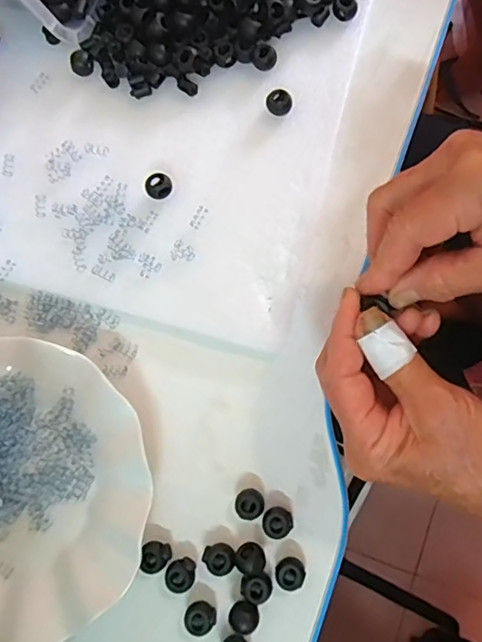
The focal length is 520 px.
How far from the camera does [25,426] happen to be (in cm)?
36.0

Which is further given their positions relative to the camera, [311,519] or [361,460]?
[311,519]

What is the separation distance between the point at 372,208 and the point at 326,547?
207 millimetres

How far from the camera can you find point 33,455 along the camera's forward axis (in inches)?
14.10

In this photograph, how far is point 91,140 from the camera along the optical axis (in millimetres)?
382

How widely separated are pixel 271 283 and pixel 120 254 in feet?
0.35

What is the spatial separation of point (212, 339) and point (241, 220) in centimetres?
8.3

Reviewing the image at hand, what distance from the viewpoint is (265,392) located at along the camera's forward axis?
13.77 inches

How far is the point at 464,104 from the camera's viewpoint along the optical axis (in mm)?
988

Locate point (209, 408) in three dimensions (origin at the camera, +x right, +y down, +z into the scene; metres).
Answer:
(-0.020, 0.057, 0.354)

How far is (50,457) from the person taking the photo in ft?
1.17

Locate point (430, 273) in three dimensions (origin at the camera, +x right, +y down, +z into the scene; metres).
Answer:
(0.093, -0.024, 0.249)

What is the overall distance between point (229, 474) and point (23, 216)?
0.23 meters

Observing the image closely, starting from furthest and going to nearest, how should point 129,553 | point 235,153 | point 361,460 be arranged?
point 235,153 > point 129,553 > point 361,460

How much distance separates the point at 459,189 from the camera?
0.703 ft

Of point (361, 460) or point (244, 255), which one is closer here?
point (361, 460)

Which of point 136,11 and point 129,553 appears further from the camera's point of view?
point 136,11

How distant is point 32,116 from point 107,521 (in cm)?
29.0

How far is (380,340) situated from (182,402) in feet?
0.50

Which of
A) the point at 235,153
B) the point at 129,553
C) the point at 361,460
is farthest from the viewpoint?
the point at 235,153

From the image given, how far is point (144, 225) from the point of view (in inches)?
14.35

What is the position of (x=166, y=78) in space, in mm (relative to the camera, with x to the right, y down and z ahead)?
(-54, -178, 377)

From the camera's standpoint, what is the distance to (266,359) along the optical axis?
1.153 ft
